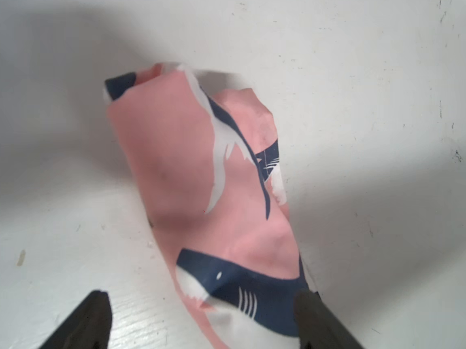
The fabric at pixel (215, 154) sits thirteen centimetres from the camera.
To line the gripper up with the fabric at pixel (215, 154), it should move zero centimetres to the right and three centimetres up.
